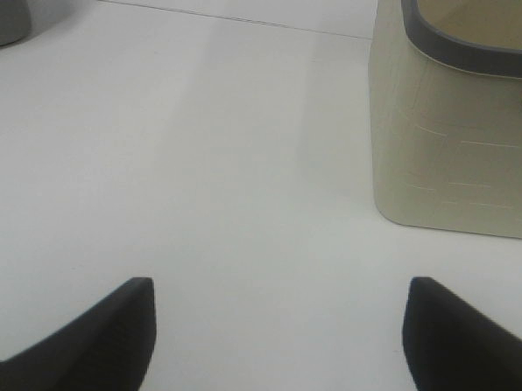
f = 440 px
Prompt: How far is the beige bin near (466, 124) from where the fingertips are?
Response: 0.259 m

